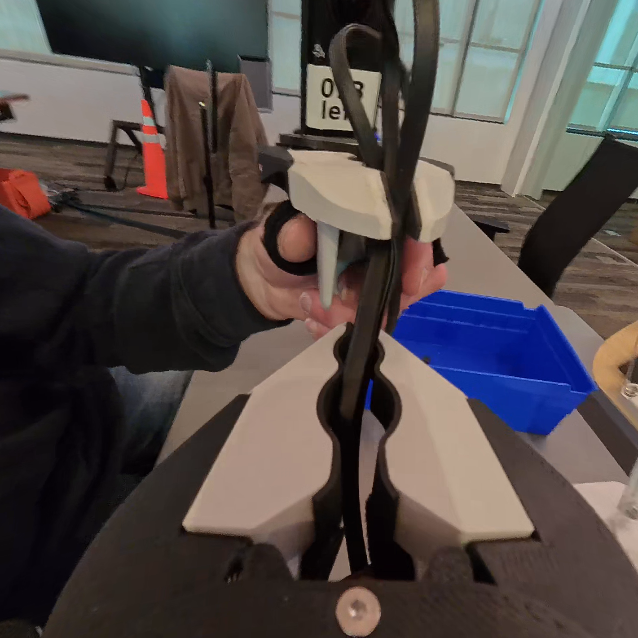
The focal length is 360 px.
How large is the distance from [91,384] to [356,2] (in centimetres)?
43.9

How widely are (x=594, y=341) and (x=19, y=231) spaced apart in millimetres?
872

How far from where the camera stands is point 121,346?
352mm

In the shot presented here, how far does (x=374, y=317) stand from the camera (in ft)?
0.368

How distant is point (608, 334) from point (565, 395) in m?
2.160

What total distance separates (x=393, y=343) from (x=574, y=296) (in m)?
2.931

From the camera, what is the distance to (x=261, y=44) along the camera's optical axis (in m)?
3.287

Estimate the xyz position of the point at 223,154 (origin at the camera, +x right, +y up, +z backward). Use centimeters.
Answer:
(-47.7, 84.5, -210.6)

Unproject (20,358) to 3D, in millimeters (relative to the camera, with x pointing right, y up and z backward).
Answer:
(-263, -39, -354)

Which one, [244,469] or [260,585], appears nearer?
[260,585]

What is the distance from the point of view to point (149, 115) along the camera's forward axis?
342.1 cm

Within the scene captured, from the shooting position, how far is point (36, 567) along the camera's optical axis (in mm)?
313

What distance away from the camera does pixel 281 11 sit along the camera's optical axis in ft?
14.457

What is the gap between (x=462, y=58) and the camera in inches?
177.56

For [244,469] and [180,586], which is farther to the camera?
[244,469]

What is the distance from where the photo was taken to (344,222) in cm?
11.6

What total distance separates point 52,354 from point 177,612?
1.274 feet

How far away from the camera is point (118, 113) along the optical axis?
4797mm

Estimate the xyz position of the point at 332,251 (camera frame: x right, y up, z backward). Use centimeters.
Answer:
(0.7, 2.4, -14.0)

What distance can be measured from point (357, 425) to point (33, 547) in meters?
0.370

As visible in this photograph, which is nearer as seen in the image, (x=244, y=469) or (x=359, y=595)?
(x=359, y=595)
